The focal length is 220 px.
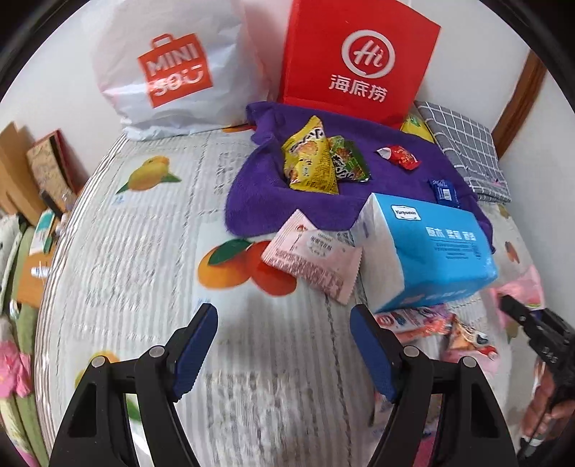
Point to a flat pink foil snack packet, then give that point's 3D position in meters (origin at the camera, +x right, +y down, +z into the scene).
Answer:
[312,259], at (0.023, 0.007, 0.175)

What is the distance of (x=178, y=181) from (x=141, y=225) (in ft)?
0.22

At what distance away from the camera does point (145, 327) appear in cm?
14.1

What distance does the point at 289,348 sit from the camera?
0.15 meters

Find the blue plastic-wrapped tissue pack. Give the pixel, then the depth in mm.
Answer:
(428, 252), 142 mm

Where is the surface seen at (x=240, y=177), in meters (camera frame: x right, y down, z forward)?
(-0.039, -0.066, 0.192)

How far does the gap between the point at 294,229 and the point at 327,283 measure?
5.5 cm

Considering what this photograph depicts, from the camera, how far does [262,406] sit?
126 mm

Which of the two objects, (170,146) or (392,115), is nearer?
(170,146)

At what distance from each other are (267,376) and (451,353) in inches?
5.80

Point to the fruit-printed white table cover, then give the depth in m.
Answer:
(151, 273), 0.166 m

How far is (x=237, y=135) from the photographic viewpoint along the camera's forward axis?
283mm

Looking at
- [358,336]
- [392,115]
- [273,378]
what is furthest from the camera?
[392,115]

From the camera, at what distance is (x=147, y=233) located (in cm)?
18.5

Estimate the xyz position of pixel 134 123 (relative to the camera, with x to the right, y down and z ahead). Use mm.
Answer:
(-225, -190, 236)

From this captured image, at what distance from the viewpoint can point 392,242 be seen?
0.15 meters

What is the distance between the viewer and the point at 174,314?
152mm

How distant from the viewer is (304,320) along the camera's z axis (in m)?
0.17

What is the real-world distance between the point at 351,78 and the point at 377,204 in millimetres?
241

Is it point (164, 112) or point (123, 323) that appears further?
point (164, 112)
